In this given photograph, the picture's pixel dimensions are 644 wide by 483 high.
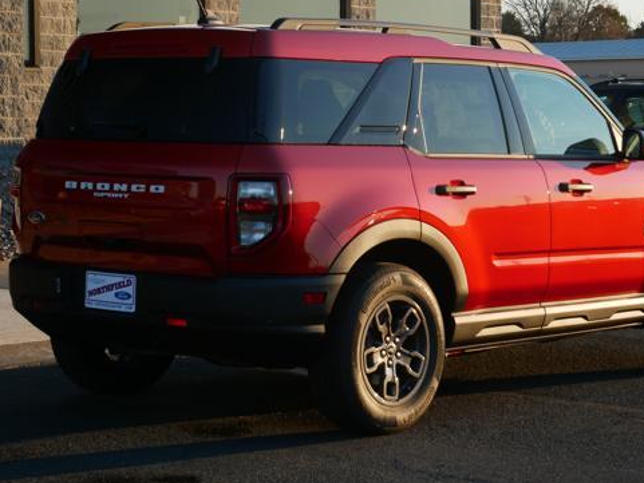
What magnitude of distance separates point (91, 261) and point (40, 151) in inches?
26.9

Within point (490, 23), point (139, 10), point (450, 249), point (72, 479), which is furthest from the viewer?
point (490, 23)

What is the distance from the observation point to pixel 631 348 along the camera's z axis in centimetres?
1054

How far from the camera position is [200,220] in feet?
23.3

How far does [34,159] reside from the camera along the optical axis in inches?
305

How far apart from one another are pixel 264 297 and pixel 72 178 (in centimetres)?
123

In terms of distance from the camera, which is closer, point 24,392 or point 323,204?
point 323,204

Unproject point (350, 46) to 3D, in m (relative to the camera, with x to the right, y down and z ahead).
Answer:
(0.14, -0.99, 7.67)

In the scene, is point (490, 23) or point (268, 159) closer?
point (268, 159)

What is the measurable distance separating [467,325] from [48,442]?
2.26 meters

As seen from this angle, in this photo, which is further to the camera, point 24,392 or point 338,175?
point 24,392

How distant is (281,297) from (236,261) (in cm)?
27

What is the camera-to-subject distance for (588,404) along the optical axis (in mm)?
8452

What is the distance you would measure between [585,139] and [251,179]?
2.70 meters

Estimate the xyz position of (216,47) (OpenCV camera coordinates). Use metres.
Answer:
(-0.51, -0.94, 7.36)

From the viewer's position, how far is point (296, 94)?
7.30 m

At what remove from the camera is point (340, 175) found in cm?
729

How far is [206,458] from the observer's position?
706 cm

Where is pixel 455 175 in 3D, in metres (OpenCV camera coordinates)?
(0.70, -0.34, 7.91)

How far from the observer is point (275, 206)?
7.04 meters

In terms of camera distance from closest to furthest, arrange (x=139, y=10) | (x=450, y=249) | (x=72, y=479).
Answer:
(x=72, y=479)
(x=450, y=249)
(x=139, y=10)

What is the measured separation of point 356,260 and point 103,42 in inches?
69.4

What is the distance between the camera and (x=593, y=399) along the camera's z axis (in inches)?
339
